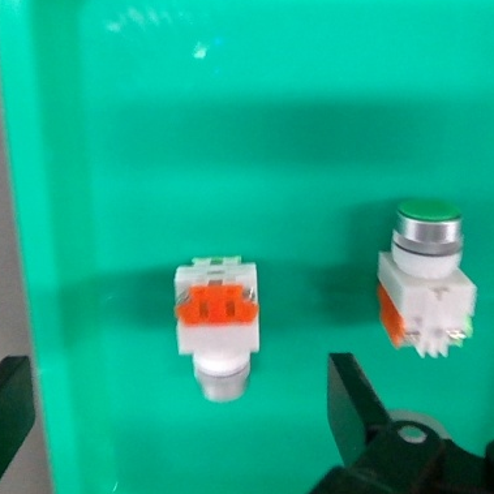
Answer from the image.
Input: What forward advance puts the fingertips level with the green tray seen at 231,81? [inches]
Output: 2.5 inches.
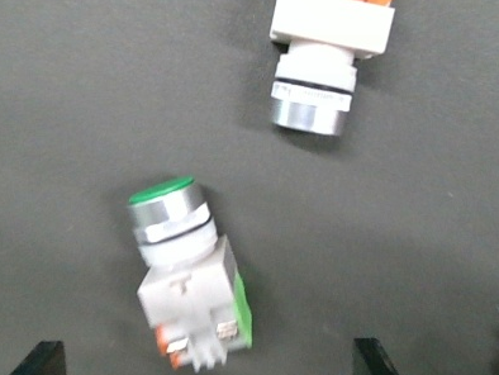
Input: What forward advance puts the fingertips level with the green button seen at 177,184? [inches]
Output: 0.4 inches.
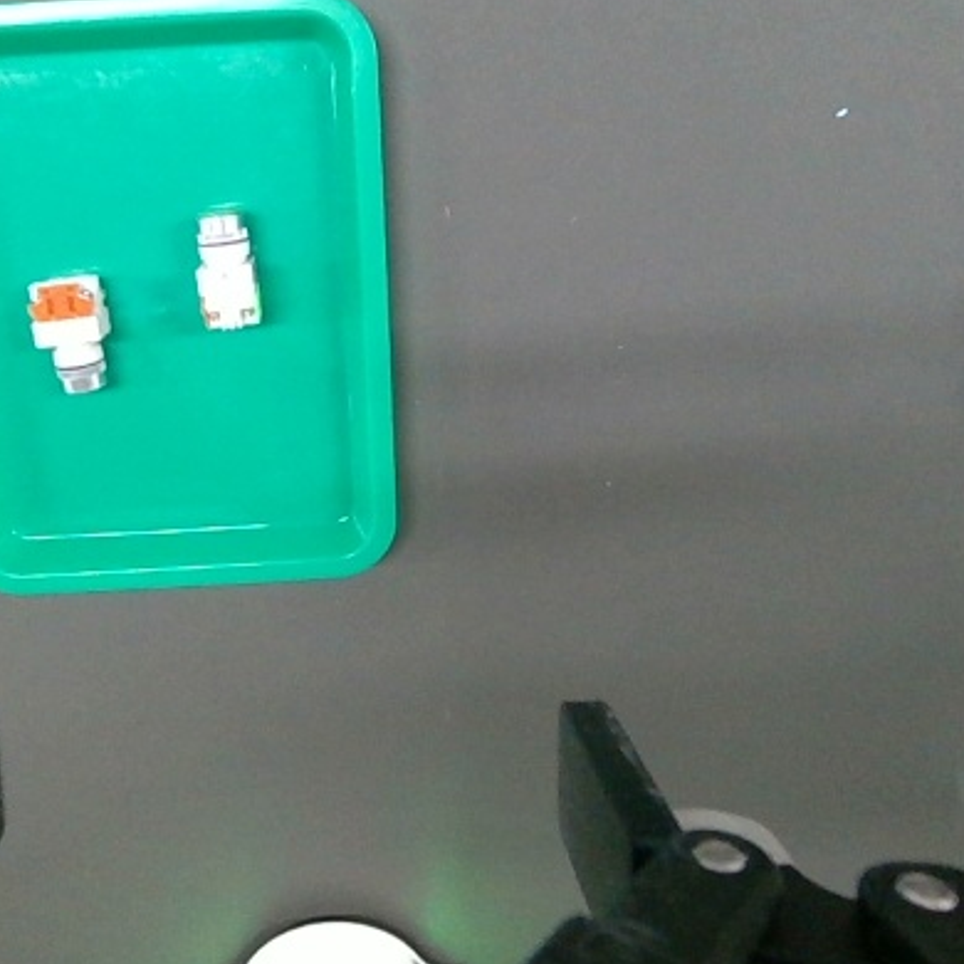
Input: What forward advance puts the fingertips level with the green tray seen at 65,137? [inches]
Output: 15.0 inches.
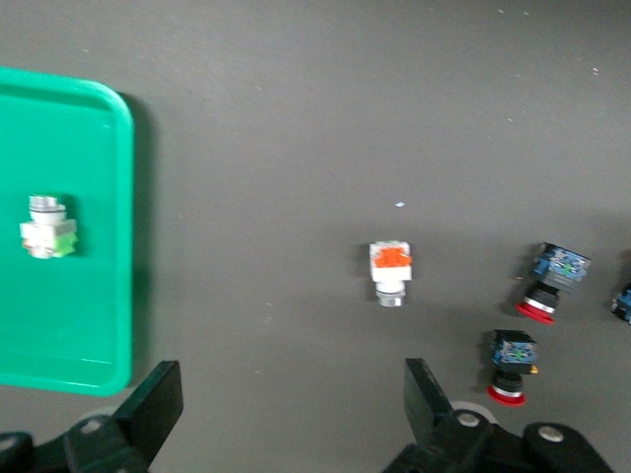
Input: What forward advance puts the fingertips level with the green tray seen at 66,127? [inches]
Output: 8.9 inches.
